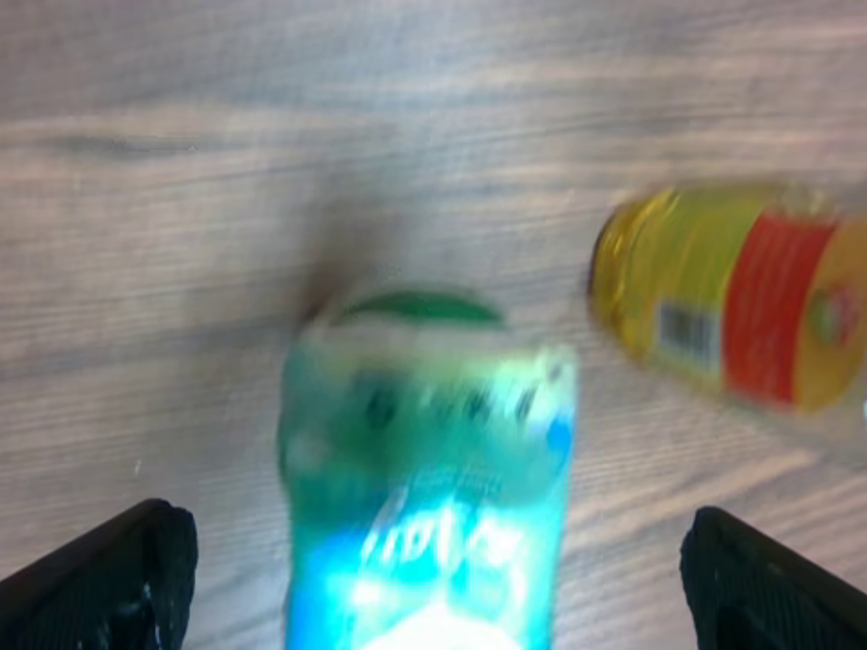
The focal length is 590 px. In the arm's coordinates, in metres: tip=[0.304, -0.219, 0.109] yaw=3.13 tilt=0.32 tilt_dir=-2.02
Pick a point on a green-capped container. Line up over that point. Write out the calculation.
Green-capped container: at (428, 473)
Spot straight below the gripper: (426, 533)
Gap right in the picture: about 0.001 m
Gap up in the picture: about 0.010 m
Picture right, in the arm's axes = (cos(yaw), sin(yaw)) = (cos(3.13), sin(3.13)) = (-1.000, 0.012)
Picture up, in the arm's axes = (-sin(yaw), cos(yaw)) = (-0.012, -1.000)
Move = gap right * picture right + gap up * picture up = 0.001 * (-1.000, 0.012) + 0.010 * (-0.012, -1.000) = (-0.001, -0.010) m
Goal = tip + move = (0.304, -0.219) + (-0.001, -0.010) = (0.303, -0.229) m
Distance to move = sqrt((-0.001)^2 + (-0.010)^2) = 0.010 m
Lined up before moving (within 0.02 m)? 0.010 < 0.02, so yes
